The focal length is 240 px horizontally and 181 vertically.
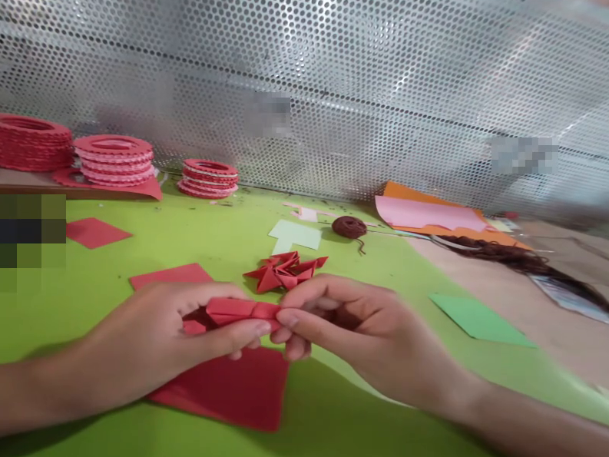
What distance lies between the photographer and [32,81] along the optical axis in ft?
3.221

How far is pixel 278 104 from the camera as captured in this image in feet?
4.251

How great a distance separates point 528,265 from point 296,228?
472 millimetres

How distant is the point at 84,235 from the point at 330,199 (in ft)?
1.937

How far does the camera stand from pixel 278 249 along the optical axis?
0.346 meters

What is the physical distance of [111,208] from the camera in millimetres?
302

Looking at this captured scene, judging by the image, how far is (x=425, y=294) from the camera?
1.168 feet

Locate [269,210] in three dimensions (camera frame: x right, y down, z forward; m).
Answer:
(-0.070, -0.046, 0.485)

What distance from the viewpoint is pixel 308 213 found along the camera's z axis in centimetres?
53.0

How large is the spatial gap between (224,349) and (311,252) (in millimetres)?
263

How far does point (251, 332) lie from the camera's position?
122 mm

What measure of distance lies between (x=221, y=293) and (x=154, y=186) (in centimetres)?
37.2

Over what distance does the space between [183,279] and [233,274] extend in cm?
5.5

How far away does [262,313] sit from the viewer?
0.135 meters

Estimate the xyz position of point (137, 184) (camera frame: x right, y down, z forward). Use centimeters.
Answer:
(-27.7, -10.2, 35.8)

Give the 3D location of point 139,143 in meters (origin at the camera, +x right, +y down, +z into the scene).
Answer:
(-0.274, -0.194, 0.364)

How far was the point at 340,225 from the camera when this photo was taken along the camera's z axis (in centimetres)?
43.9
